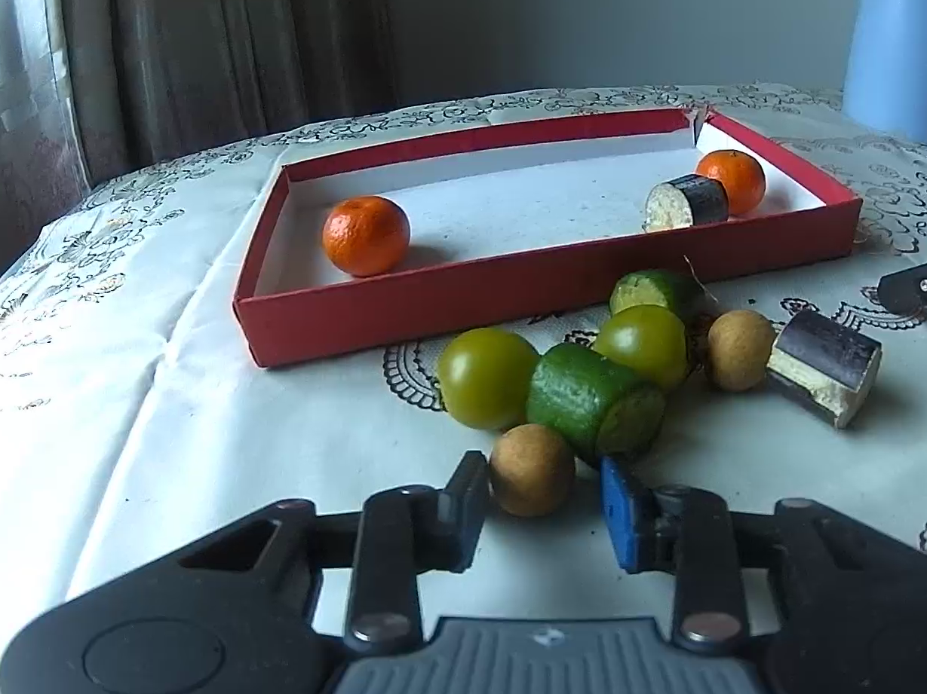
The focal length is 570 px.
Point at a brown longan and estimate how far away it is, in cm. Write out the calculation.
Location: (532, 470)
Edges: (532, 423), (532, 518)
Span in the image = 518 - 423 = 95 px
Actual span: about 2.6 cm
Depth = focal length * actual span / span in the image = 570 * 2.6 / 95 = 15.6 cm
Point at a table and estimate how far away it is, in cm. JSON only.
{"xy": [149, 417], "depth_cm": 19.5}
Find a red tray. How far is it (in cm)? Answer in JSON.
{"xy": [549, 297], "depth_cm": 23.6}
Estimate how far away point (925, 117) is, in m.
0.489
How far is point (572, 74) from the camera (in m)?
1.156
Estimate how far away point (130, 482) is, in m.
0.165
